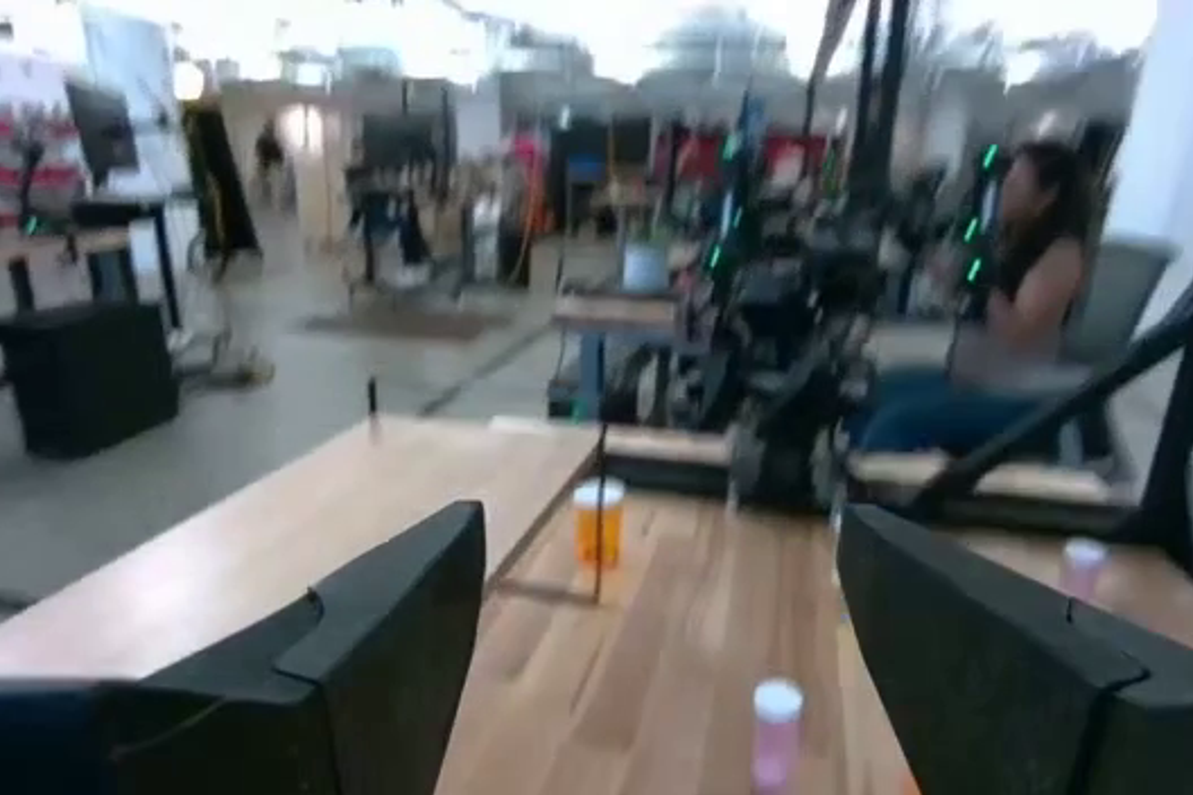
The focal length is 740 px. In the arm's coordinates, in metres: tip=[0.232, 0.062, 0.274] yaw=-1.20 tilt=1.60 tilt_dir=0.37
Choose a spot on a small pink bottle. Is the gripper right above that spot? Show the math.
Small pink bottle: at (778, 696)
Where the gripper would land: below the image
Offset right in the image ≈ 0.086 m
Offset up in the image ≈ 0.246 m
Image right, in the arm's axes = (cos(yaw), sin(yaw)) = (cos(-1.20), sin(-1.20)) = (0.362, -0.932)
Image up, in the arm's axes = (-sin(yaw), cos(yaw)) = (0.932, 0.362)
Move = offset right × image right + offset up × image up = 0.086 × (0.362, -0.932) + 0.246 × (0.932, 0.362) = (0.260, 0.009) m
New position = tip + move = (0.232, 0.062) + (0.260, 0.009) = (0.492, 0.071) m
Length of the move = √(0.260² + 0.009²) = 0.260 m
Lined up (within 0.02 m)? 0.260 ≥ 0.02, so no
